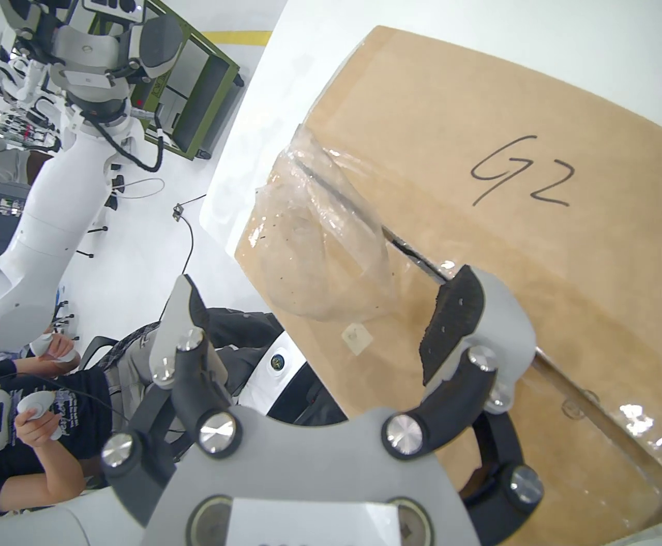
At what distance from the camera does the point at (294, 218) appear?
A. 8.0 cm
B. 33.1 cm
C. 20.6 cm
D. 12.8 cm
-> C
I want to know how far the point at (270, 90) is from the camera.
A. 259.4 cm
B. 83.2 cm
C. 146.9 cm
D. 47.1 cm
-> D
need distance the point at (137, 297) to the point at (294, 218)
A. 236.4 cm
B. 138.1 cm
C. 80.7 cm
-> A
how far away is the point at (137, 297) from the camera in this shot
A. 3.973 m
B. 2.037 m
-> B
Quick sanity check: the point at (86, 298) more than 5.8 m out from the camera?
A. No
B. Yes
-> A
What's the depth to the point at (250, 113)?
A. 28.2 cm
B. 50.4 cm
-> B
